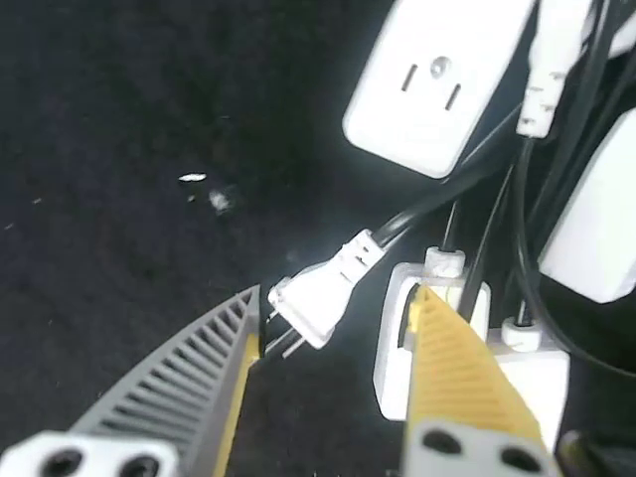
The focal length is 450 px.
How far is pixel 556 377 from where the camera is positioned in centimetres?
13.2

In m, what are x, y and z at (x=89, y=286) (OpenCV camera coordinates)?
(-0.069, 0.017, 0.145)

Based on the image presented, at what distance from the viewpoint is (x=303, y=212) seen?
0.439 ft

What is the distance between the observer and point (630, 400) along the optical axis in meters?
0.162

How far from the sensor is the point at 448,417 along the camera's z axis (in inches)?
3.21

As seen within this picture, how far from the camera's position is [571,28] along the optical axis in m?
0.091

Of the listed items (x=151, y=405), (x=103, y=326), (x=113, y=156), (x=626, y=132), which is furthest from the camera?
(x=103, y=326)

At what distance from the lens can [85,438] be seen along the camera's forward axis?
0.237 ft

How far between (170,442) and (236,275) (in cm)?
7.1

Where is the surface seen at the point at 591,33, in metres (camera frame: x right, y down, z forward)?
(0.060, -0.042, 0.095)

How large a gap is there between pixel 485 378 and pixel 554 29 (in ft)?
0.235

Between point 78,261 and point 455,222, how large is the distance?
115 millimetres

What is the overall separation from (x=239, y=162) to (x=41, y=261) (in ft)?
0.241

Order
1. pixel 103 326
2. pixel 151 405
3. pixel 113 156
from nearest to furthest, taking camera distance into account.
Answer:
pixel 151 405 < pixel 113 156 < pixel 103 326

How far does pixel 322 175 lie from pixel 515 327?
7.3 centimetres

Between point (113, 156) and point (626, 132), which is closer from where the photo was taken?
point (626, 132)

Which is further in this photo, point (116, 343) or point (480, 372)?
point (116, 343)

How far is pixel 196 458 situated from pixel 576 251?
101 mm

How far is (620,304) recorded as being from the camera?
5.65 inches

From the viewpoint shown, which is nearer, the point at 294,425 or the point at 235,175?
the point at 235,175

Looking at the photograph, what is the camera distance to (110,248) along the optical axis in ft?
0.459

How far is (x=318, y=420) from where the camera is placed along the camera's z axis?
0.165m

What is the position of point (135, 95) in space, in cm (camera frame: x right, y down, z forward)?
(-4.6, -3.7, 12.2)
